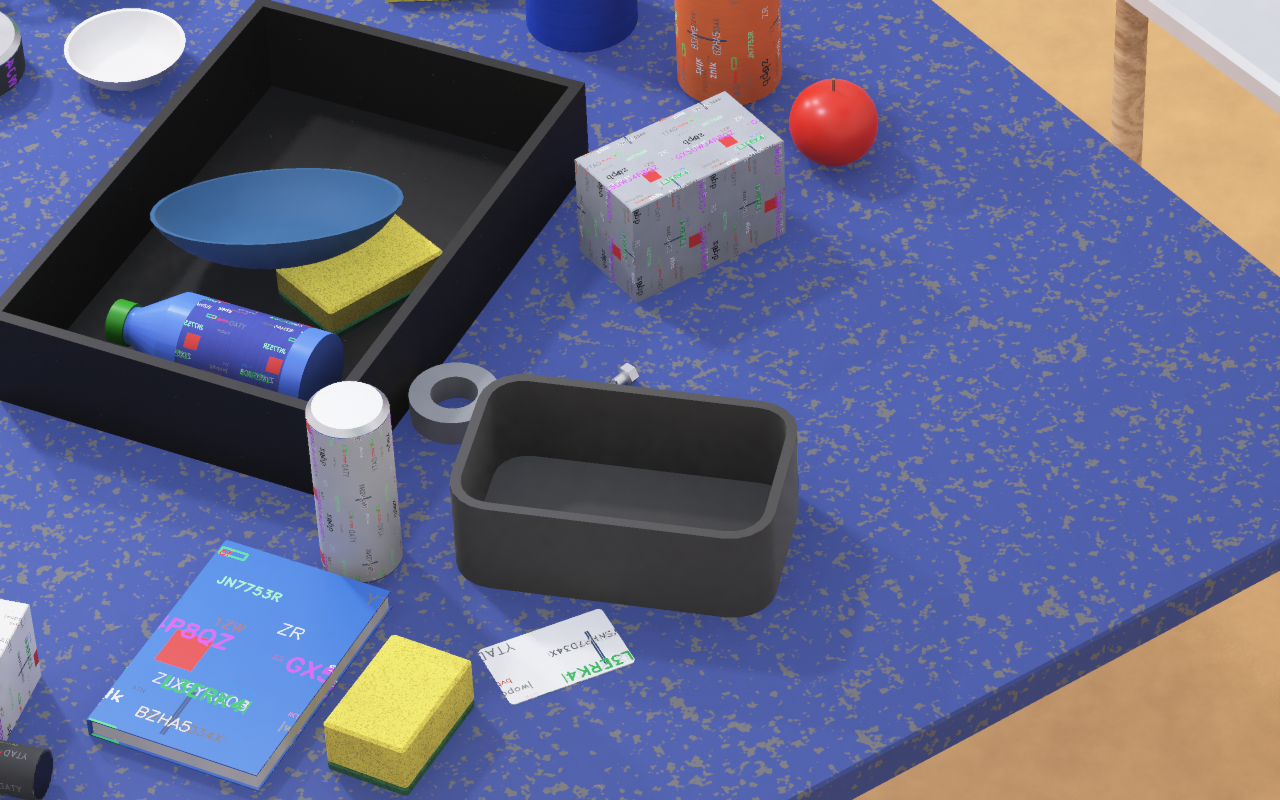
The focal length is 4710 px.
- Please estimate how far the bowl at 277,216 lies from the card at 556,656.
- roughly 0.46 meters
- Please estimate how far the box at 680,196 lies from the sponge at 359,279.
- roughly 0.23 meters
- Please estimate how far point 1244,586 lies from point 238,702.
- roughly 0.65 meters
- Please estimate how far point 186,626 lies from point 491,656.
- roughly 0.19 meters
- Please estimate how far point 225,483 lies from point 498,127.
- roughly 0.39 meters
- 5 meters — is the card at 556,656 closer than that to the camera? Answer yes or no.
- yes
- Is distance camera to the sponge at 359,279 smaller than 1 meter? Answer yes or no.
- no
